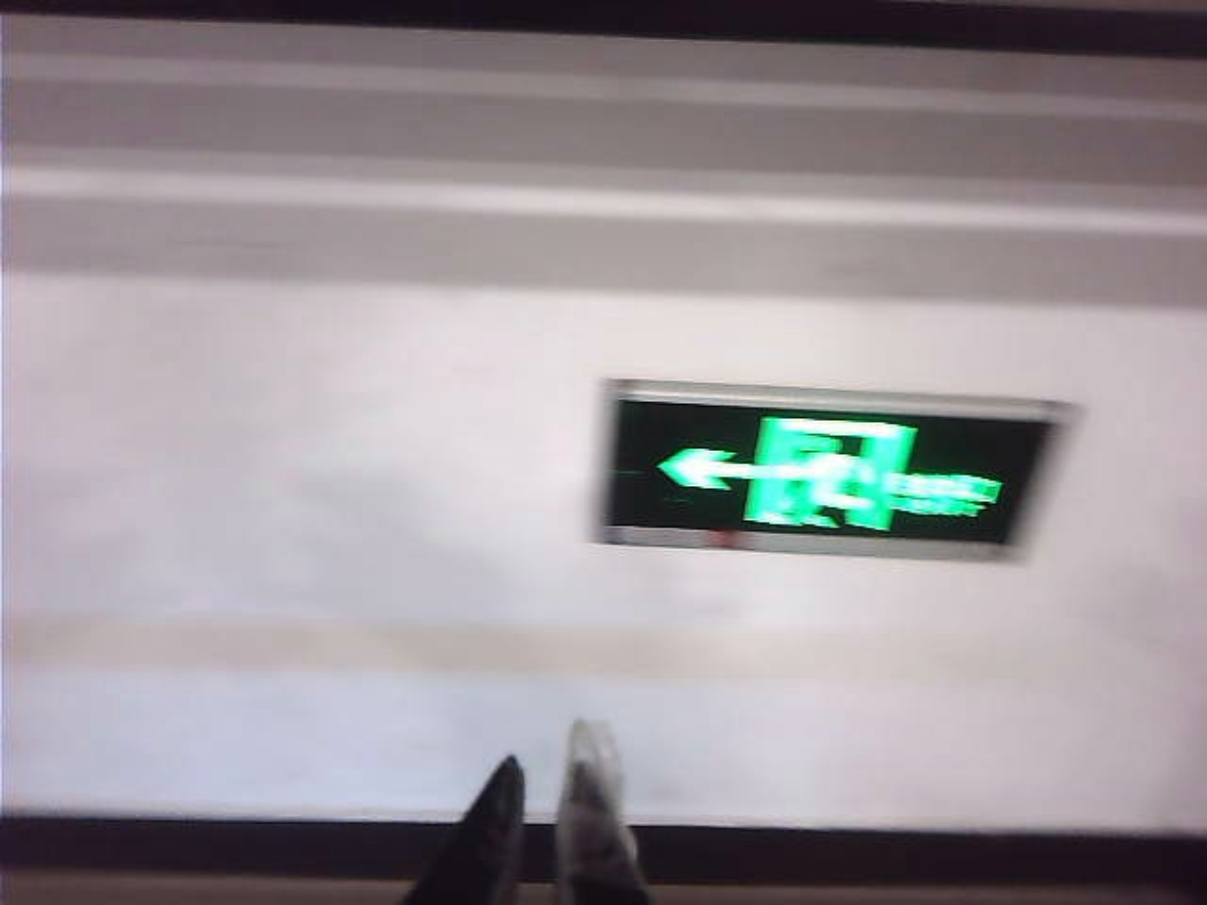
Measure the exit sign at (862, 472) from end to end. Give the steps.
Physical size ≈ 36.7 cm
Endpoints: (611, 461), (1035, 481)
Size in the image = √((1035 − 611)² + (481 − 461)²) = 424 px
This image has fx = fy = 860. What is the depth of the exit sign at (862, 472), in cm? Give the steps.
Distance from the camera = focal length × physical size / size in the image = 860 × 36.7 / 424 = 74.4 cm
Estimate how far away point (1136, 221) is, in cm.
65.1
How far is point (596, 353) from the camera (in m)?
0.688
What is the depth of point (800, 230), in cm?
64.8
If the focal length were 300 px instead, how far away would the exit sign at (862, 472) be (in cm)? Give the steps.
Distance from the camera = focal length × physical size / size in the image = 300 × 36.7 / 424 = 26.0 cm
